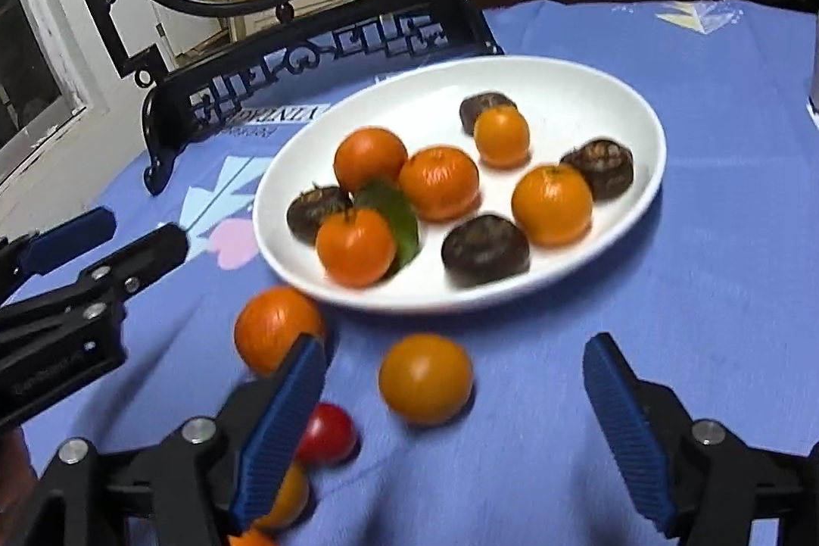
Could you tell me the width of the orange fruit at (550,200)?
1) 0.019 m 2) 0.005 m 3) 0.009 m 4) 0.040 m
4
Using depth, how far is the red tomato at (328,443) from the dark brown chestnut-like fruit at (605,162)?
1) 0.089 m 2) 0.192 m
2
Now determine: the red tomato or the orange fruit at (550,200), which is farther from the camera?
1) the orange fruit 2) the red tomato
1
